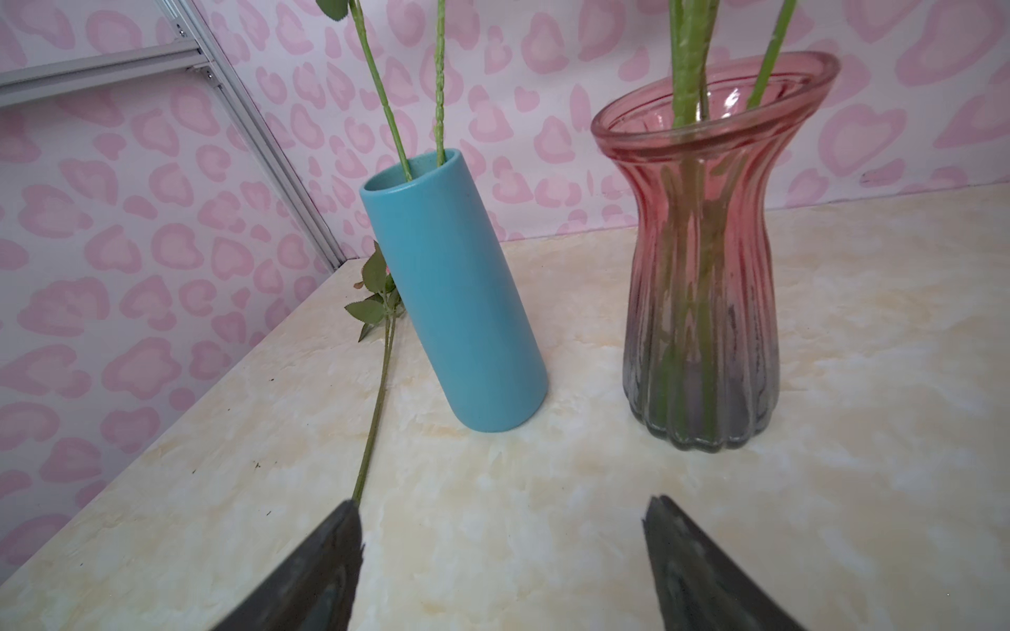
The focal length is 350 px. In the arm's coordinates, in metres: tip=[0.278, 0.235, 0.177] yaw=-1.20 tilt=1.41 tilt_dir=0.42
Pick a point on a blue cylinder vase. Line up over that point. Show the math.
Blue cylinder vase: at (433, 229)
Spot straight below the gripper: below the image
Gap right in the image ≈ -0.035 m
Gap up in the image ≈ 0.162 m
Image right, in the arm's axes = (cos(yaw), sin(yaw)) = (cos(-1.20), sin(-1.20)) = (0.362, -0.932)
Image up, in the arm's axes = (-sin(yaw), cos(yaw)) = (0.932, 0.362)
Move = gap right × image right + gap up × image up = -0.035 × (0.362, -0.932) + 0.162 × (0.932, 0.362) = (0.138, 0.091) m
Goal = tip + move = (0.278, 0.235) + (0.138, 0.091) = (0.416, 0.326) m
Distance to move = √(0.138² + 0.091²) = 0.165 m
Lined up already (within 0.02 m)? 0.165 ≥ 0.02, so no
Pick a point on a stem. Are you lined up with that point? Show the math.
Stem: at (769, 62)
Spot straight below the gripper: below the image
Gap right in the image ≈ 0.148 m
Gap up in the image ≈ 0.149 m
Image right, in the arm's axes = (cos(yaw), sin(yaw)) = (cos(-1.20), sin(-1.20)) = (0.362, -0.932)
Image up, in the arm's axes = (-sin(yaw), cos(yaw)) = (0.932, 0.362)
Move = gap right × image right + gap up × image up = 0.148 × (0.362, -0.932) + 0.149 × (0.932, 0.362) = (0.192, -0.084) m
Goal = tip + move = (0.278, 0.235) + (0.192, -0.084) = (0.470, 0.151) m
Distance to move = √(0.192² + (-0.084)²) = 0.210 m
Lined up (within 0.02 m)? 0.210 ≥ 0.02, so no
